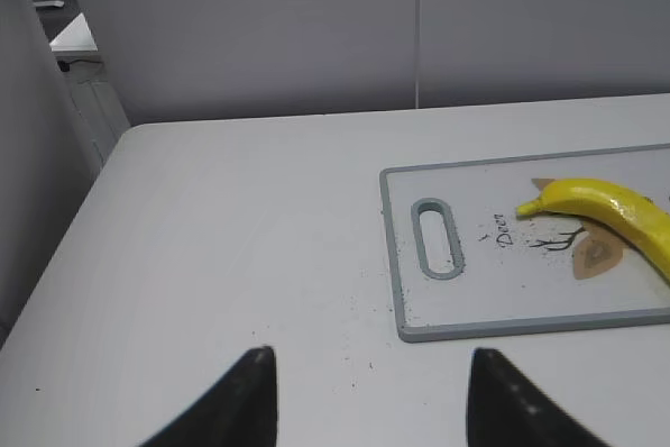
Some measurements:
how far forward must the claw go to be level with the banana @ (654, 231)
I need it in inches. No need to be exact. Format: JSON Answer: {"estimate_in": 14}
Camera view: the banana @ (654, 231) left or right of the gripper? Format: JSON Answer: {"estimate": "right"}
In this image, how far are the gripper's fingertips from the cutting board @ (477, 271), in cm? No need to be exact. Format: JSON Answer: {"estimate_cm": 39}
